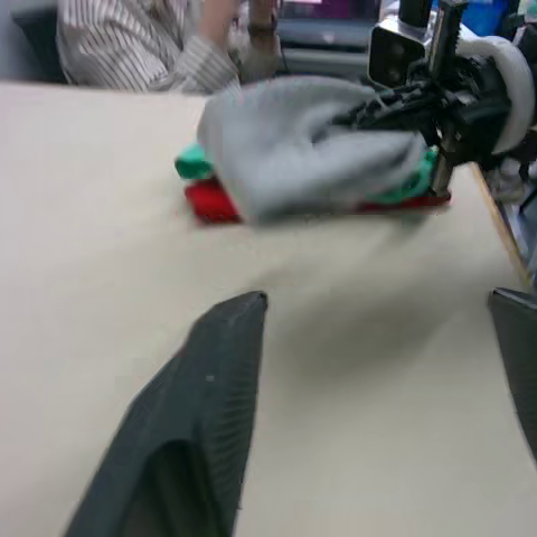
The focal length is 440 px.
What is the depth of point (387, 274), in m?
0.31
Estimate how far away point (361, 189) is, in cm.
22.2
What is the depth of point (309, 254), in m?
0.33
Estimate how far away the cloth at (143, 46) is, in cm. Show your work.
True size ≈ 38.5 cm
Edge pixels: (57, 46), (251, 46)
Size in the image = 251 − 57 = 194 px
Distance from the camera = focal length × true size / size in the image = 440 × 38.5 / 194 = 87.3 cm
